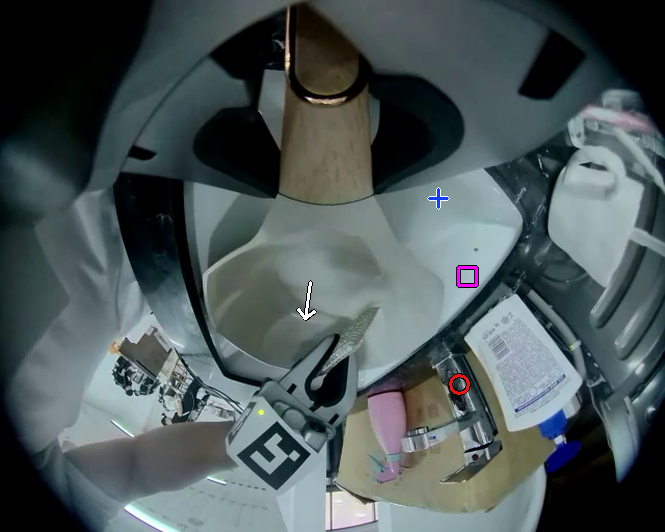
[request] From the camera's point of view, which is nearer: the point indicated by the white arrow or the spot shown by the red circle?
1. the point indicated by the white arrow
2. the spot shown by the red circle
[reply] 2.
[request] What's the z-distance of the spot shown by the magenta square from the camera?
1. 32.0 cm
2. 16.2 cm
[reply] 2.
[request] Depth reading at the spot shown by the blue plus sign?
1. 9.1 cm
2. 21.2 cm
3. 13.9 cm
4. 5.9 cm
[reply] 3.
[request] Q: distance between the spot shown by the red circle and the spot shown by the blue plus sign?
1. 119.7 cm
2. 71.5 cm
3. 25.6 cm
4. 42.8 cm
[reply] 3.
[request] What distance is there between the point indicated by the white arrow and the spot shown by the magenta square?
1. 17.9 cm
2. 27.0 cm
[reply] 2.
